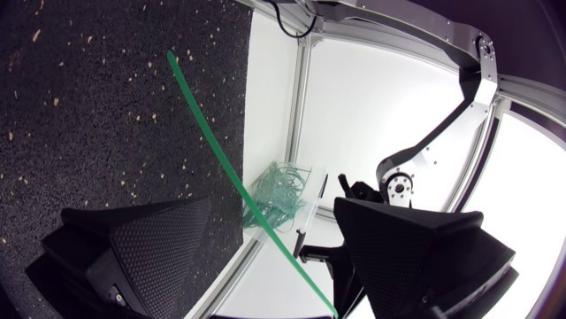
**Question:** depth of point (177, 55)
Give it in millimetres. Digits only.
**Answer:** 194

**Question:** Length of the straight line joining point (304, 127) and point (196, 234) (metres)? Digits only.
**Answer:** 0.697

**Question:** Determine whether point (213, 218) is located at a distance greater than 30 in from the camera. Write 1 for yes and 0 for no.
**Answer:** 0

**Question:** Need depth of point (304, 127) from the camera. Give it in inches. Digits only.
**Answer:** 30.0

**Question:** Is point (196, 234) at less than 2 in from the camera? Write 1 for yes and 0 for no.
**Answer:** 0

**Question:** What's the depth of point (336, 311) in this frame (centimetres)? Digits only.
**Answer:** 15.3

